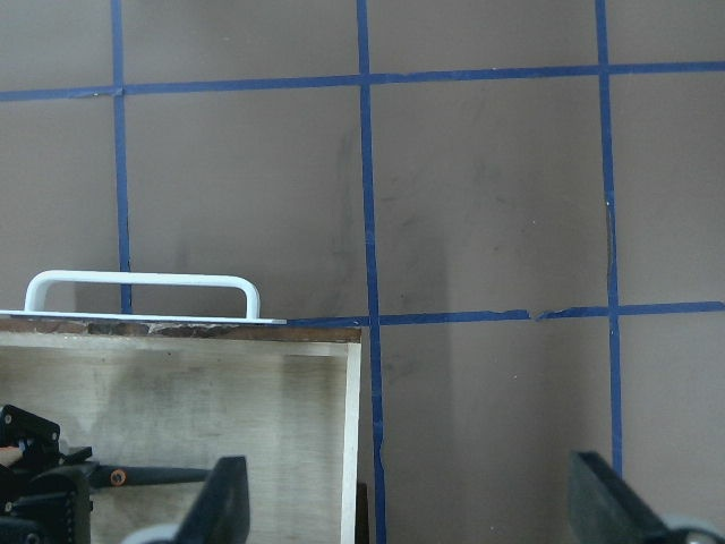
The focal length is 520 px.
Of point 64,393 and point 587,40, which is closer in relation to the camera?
point 64,393

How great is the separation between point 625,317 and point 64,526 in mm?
490

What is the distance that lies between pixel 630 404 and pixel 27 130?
2.155 feet

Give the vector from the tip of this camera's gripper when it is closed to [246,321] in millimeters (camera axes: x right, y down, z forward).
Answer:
(-96, -23, 205)

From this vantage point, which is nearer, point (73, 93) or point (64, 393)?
point (64, 393)

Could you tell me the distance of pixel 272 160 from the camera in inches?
20.36

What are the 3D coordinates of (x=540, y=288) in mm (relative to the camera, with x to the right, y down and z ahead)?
(170, 19, 520)

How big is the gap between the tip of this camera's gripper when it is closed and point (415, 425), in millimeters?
375

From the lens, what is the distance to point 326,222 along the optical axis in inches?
20.40

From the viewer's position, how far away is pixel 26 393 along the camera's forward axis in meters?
0.400

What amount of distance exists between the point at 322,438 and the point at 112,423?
0.522 ft

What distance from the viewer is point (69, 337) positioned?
13.61 inches

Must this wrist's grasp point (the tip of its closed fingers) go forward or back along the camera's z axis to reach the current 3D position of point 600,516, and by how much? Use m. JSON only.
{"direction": "back", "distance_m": 0.035}

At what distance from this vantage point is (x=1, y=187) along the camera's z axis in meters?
0.515

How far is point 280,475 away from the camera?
1.287ft

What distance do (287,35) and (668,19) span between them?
37.9cm

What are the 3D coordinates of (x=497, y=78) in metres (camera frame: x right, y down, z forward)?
(0.127, -0.188, 0.517)

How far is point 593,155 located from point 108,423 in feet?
1.619

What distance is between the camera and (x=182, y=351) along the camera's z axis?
1.315 feet

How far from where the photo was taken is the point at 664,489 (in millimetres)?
522

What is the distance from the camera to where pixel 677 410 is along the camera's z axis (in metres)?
0.521

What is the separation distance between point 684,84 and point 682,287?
202mm

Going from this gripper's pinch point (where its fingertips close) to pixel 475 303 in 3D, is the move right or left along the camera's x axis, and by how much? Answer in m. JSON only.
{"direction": "right", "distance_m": 0.094}

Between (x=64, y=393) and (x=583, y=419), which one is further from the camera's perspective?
(x=583, y=419)

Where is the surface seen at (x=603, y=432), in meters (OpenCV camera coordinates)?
(0.233, 0.163, 0.521)
